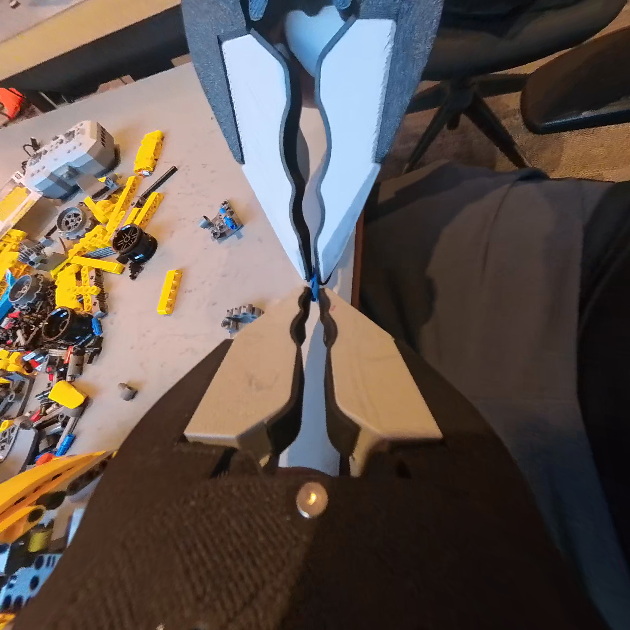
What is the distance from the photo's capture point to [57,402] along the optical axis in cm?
20.6

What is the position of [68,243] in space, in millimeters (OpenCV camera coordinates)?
(-272, -79, 292)

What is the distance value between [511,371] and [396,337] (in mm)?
91

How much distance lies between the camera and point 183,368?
0.637 feet

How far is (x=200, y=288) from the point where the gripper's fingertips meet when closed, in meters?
0.113

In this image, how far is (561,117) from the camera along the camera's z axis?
0.722ft

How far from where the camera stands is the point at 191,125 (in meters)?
0.305

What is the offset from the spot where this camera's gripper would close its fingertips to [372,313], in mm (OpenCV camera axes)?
(58, 14, 113)

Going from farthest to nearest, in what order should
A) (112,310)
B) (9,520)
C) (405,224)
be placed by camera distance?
1. (405,224)
2. (112,310)
3. (9,520)

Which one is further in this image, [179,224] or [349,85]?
[179,224]

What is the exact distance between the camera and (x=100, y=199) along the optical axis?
292mm

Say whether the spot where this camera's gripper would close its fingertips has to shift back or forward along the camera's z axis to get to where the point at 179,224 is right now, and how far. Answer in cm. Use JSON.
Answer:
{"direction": "forward", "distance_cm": 9.9}

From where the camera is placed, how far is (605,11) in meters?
0.496

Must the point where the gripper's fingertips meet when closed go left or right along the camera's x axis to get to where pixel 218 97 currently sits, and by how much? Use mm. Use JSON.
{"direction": "left", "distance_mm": 40}

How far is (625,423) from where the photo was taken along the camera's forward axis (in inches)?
5.72

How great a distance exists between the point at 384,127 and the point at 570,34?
79.2 centimetres

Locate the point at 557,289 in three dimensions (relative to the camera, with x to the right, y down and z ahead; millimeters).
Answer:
(188, -19, 204)

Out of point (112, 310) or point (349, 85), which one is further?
point (112, 310)

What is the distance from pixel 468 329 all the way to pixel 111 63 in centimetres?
63.2

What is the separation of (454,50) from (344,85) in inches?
29.63

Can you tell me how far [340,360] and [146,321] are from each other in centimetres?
20.0

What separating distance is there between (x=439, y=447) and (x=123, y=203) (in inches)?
13.81

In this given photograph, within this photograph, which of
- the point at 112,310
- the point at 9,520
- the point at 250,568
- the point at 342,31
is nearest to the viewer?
the point at 250,568

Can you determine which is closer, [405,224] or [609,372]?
[609,372]

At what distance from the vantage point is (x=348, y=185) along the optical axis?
115 millimetres

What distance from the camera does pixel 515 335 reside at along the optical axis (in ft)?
0.675

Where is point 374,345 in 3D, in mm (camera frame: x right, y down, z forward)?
(21, 11, 93)
